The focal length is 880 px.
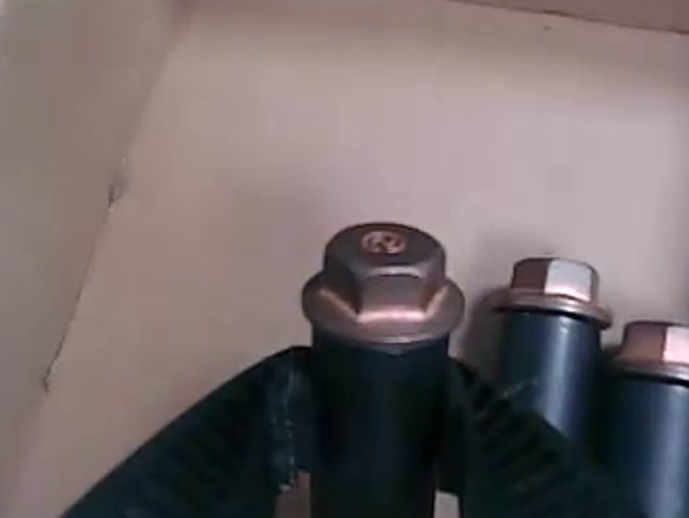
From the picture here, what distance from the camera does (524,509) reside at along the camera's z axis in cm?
9.9

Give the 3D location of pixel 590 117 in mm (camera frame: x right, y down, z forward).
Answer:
(54, -31, 190)

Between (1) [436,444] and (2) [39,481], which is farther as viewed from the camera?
(2) [39,481]

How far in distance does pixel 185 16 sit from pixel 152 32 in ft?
0.044

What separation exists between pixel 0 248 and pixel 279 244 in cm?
5.5

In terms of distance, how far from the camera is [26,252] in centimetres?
17.7

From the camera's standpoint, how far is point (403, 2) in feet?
0.679

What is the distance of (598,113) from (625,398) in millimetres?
68

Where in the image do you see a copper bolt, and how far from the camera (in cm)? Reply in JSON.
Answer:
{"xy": [382, 285], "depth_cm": 11.8}

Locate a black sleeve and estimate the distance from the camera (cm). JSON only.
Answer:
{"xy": [374, 431], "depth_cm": 12.5}

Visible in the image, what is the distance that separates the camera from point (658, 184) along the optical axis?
0.598 ft

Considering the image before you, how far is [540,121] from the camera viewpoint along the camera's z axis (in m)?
0.192

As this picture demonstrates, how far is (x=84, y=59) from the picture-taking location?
183 millimetres

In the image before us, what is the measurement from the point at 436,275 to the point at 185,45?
0.118 m

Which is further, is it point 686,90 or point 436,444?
point 686,90

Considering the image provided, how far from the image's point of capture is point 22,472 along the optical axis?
0.613ft

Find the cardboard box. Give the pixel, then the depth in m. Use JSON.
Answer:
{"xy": [135, 119], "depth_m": 0.206}

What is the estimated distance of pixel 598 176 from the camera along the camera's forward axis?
0.185 m

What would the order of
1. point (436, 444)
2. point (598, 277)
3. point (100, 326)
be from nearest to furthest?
point (436, 444) < point (598, 277) < point (100, 326)

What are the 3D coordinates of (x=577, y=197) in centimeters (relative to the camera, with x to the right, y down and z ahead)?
(5.0, -1.3, 18.5)
